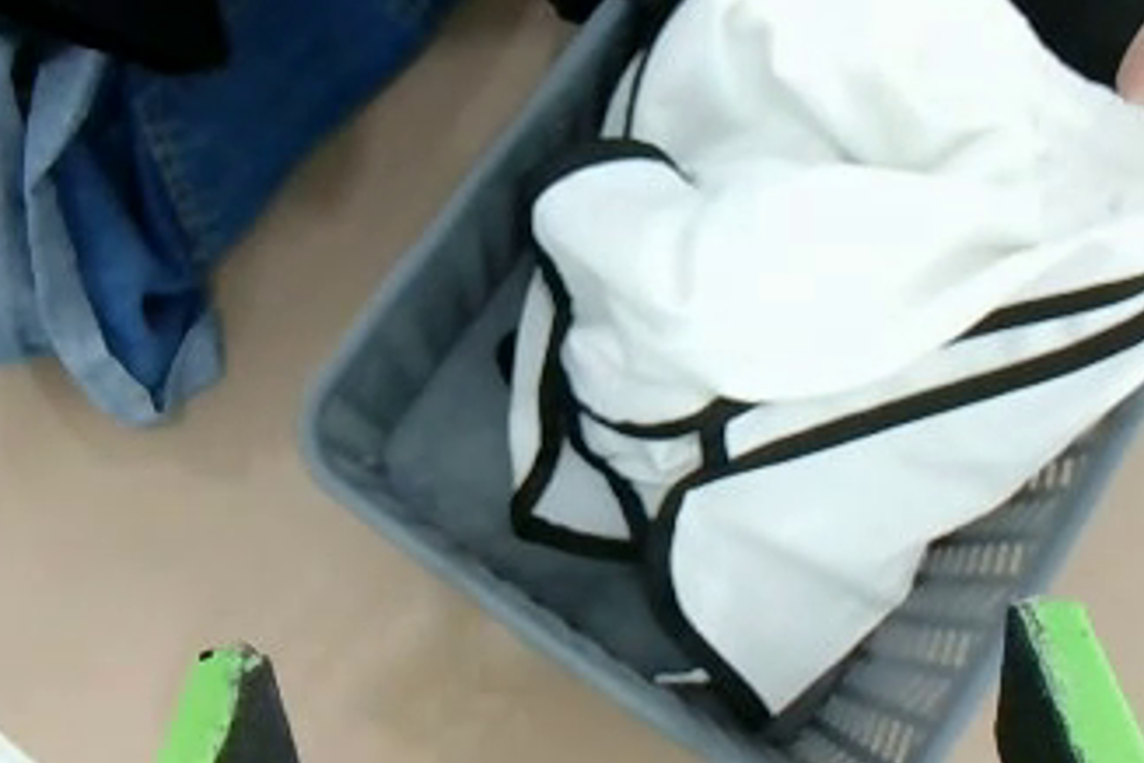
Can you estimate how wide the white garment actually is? 0.182 meters
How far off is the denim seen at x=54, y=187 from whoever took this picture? 0.416 meters
